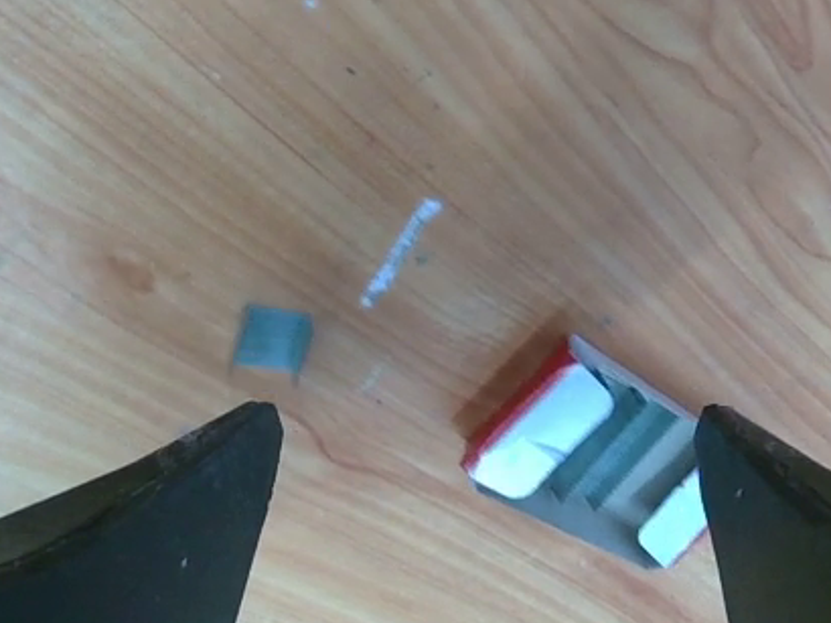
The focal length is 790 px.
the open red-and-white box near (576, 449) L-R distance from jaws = right by 2 cm
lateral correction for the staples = left
